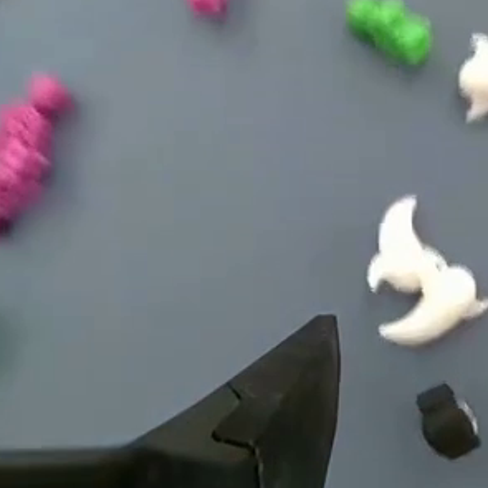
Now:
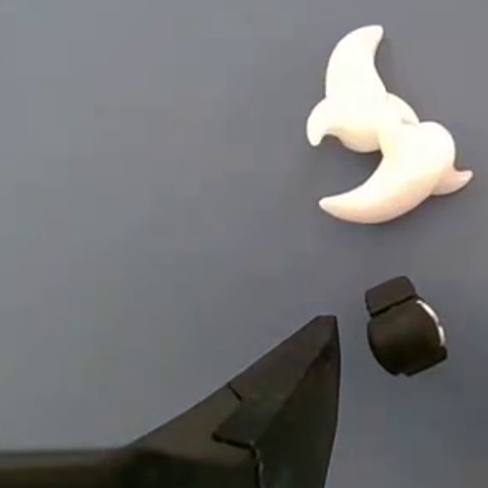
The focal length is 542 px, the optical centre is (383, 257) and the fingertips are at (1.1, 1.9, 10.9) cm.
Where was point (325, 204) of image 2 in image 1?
[381, 330]
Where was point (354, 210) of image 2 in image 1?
[403, 334]
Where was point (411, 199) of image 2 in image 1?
[446, 323]
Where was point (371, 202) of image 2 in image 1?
[415, 327]
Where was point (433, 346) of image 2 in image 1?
[468, 436]
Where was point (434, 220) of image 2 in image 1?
[465, 339]
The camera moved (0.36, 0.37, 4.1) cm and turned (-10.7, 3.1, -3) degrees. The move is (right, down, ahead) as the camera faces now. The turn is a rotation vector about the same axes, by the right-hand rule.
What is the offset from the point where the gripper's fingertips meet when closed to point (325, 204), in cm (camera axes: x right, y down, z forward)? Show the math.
In image 1: (381, 330)
Lens distortion: small
With the camera's turn undone = (381, 330) rotated by (10.7, -3.1, 3) degrees = (351, 227)
Disparity in x = 351 − 325 = 26 px
Pixels from centre = 351 − 383 = -32 px
Depth = (focal length × move right − pixels from centre × move ahead) ÷ disparity = (542 × 0.36 − (-32) × 4.1) ÷ 26 = (195.12 − (-131.2)) ÷ 26 = 326.32 ÷ 26 = 12.6 cm
Right of the camera = (x − centre x) × depth ÷ focal length = (325 − 383) × 12.6 ÷ 542 = -1.3 cm
Down from the camera = (y − centre y) × depth ÷ focal length = (204 − 257) × 12.6 ÷ 542 = -1.2 cm
From the fingertips = (right, down, depth) − fingertips = (-1.3, -1.2, 12.6) − (1.1, 1.9, 10.9) = (-2.4, -3.1, 1.7) cm
Would closing now pinch that exact spot? no
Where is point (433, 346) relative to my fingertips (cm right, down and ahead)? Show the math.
In image 1: (468, 436)
Lens distortion: small, but the point shifts too little to triangulate reliably
Depth by eye ≈ 11.4 cm
Right of the camera = (x − centre x) × depth ÷ focal length = (433 − 383) × 11.4 ÷ 542 = 1.1 cm
Down from the camera = (y − centre y) × depth ÷ focal length = (346 − 257) × 11.4 ÷ 542 = 1.9 cm
From the fingertips = (right, down, depth) − fingertips = (1.1, 1.9, 11.4) − (1.1, 1.9, 10.9) = (0.0, 0.0, 0.5) cm
Would closing now pinch that exact spot? yes
